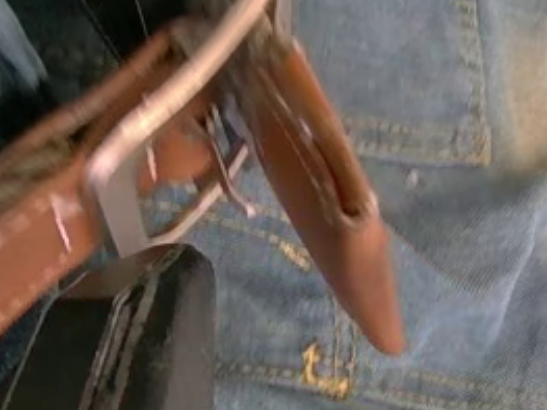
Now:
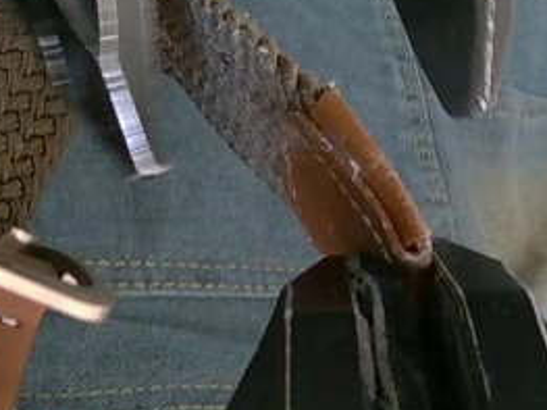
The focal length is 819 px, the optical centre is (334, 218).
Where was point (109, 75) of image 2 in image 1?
moved
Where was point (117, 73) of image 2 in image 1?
moved
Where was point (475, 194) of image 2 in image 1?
[512, 67]
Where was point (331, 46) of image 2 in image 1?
out of view
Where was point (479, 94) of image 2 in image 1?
moved
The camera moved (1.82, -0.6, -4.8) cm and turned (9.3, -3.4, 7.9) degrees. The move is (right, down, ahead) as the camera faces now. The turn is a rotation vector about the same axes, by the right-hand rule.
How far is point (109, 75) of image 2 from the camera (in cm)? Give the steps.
Same point in image 1: it moved, so can't triangulate
Estimated depth ≈ 9.5 cm
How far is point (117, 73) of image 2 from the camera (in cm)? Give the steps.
Same point in image 1: it moved, so can't triangulate
Estimated depth ≈ 9.4 cm
